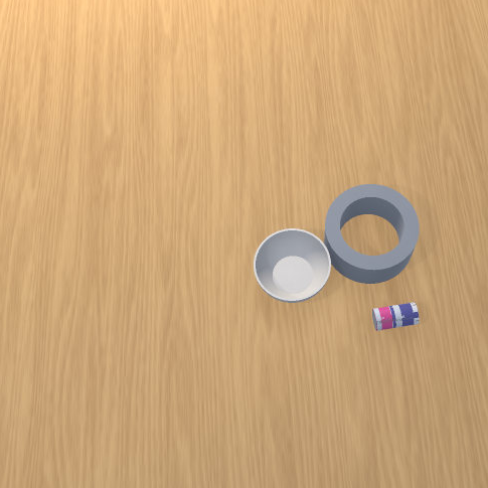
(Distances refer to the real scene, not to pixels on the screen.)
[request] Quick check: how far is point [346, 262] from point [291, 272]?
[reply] around 78 mm
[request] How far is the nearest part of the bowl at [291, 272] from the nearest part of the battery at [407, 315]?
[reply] around 63 mm
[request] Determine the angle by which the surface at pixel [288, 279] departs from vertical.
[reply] around 90°
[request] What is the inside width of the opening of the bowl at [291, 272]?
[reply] around 85 mm
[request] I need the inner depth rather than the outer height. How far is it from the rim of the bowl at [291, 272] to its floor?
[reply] around 37 mm
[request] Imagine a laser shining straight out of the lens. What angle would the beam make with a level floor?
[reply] around 66°
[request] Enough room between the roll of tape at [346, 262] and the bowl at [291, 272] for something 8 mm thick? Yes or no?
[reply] no
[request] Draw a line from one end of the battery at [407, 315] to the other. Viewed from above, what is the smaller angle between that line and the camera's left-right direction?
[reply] around 7°
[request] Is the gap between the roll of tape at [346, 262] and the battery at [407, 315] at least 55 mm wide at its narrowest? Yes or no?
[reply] no
